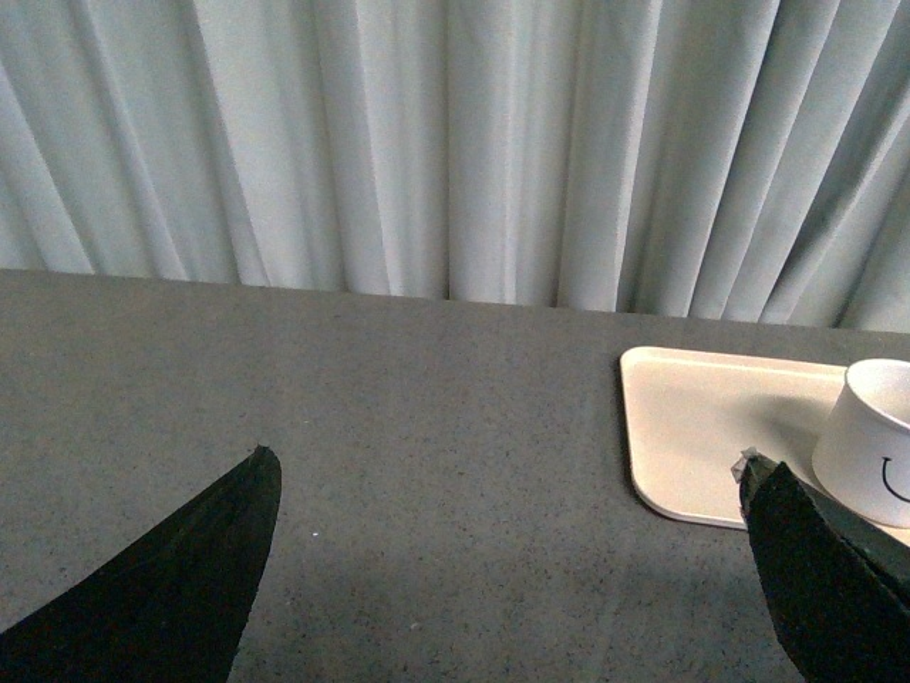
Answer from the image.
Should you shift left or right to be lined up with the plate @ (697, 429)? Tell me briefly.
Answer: That's right.
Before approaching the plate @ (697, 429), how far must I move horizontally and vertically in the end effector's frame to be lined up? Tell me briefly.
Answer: Shift 19.7 cm right and 22.7 cm down.
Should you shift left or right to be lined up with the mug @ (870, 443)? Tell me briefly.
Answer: That's right.
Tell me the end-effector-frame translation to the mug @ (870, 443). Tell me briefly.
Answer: Go 25.3 cm right, 15.8 cm down and 19.8 cm forward.
